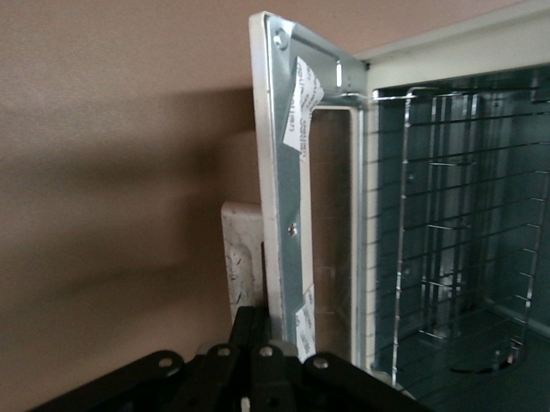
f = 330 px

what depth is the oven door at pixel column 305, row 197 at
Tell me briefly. It's 158 mm away.
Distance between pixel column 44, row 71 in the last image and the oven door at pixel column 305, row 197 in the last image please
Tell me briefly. roughly 176 mm
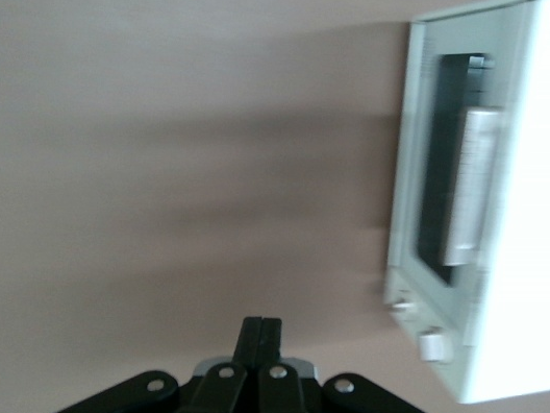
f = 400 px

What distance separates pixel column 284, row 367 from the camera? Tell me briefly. 112 mm or so.
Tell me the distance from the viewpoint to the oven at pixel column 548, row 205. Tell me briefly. About 310 mm.
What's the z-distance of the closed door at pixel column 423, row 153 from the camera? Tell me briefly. The depth is 428 mm.
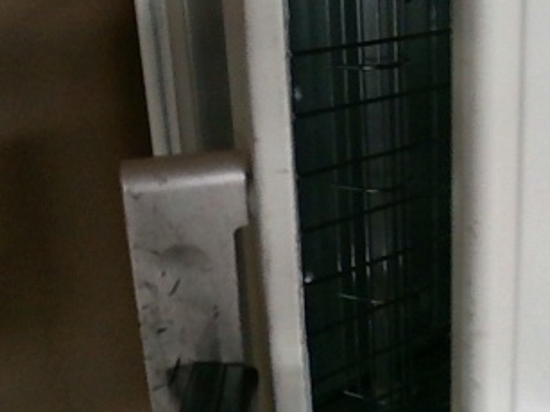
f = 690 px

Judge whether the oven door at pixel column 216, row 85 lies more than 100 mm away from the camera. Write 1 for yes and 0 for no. 1
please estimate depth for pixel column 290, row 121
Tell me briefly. It's about 138 mm away.
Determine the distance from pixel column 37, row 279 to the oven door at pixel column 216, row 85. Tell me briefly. I'd say 141 mm.
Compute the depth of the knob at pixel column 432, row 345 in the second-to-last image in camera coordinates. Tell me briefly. I'd say 407 mm.
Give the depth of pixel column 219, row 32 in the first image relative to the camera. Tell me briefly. It's about 237 mm away.
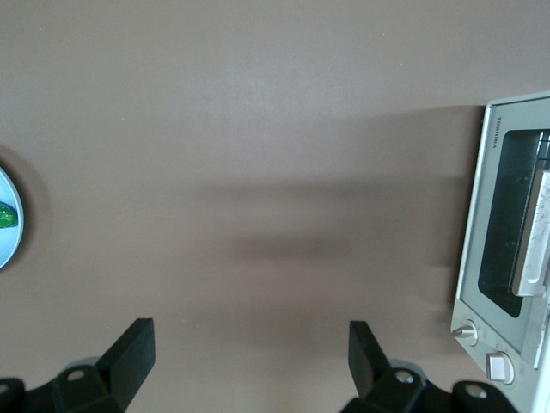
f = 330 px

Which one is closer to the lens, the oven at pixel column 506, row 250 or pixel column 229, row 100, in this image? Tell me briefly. Should be the oven at pixel column 506, row 250.
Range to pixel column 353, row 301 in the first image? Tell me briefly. Roughly 305 mm.
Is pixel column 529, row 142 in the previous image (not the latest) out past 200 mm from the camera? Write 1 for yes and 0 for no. 0
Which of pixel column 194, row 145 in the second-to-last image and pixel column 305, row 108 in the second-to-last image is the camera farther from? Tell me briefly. Pixel column 305, row 108 in the second-to-last image is more distant.
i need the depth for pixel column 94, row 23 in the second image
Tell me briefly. Maybe 398 mm.
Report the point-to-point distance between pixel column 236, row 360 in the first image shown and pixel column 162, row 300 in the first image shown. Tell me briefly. I'd say 172 mm.
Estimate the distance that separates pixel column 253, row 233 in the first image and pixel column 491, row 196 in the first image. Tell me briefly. Around 322 mm, point to point.
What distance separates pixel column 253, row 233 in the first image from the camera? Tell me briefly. About 150 mm from the camera.
